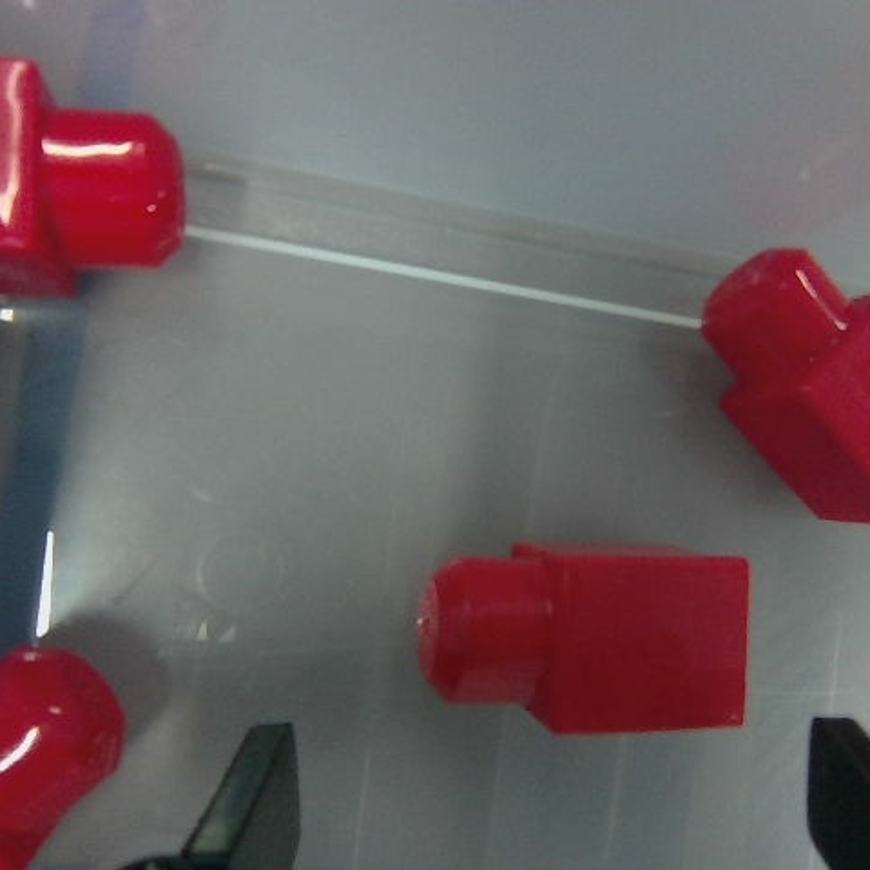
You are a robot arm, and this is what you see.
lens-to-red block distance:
145 mm
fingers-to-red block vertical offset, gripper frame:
25 mm up
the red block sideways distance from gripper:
7 mm to the right
